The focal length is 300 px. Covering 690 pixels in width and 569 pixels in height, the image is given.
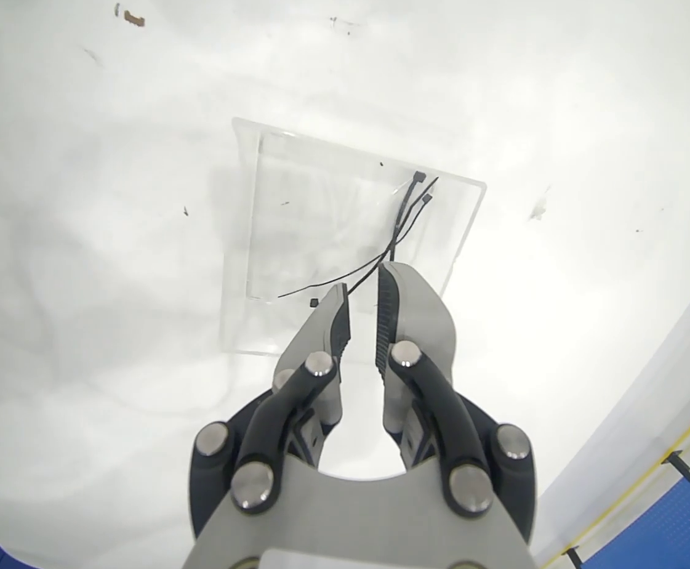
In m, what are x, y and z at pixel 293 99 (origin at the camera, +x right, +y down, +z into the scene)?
(-0.021, -0.076, 0.119)

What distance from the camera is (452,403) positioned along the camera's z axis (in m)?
0.070

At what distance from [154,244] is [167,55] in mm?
79

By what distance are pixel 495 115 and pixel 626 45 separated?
70mm

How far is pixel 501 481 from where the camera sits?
0.059m

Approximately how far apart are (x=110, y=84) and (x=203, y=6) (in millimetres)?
47

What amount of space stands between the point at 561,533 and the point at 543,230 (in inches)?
129.88

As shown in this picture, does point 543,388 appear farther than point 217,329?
Yes

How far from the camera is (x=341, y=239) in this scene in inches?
5.86

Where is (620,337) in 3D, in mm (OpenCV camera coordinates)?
(204, 39, 202)

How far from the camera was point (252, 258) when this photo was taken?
0.149 meters

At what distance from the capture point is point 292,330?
0.561ft

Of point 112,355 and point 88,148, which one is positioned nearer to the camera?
point 88,148

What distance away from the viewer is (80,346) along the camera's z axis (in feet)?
0.527

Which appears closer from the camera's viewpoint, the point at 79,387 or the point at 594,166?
the point at 594,166

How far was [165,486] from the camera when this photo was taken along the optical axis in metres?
0.228

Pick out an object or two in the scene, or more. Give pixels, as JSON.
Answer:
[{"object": "black zip ties", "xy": [408, 218]}, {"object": "shallow clear tray", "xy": [244, 221]}]

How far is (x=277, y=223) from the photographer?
0.466 ft
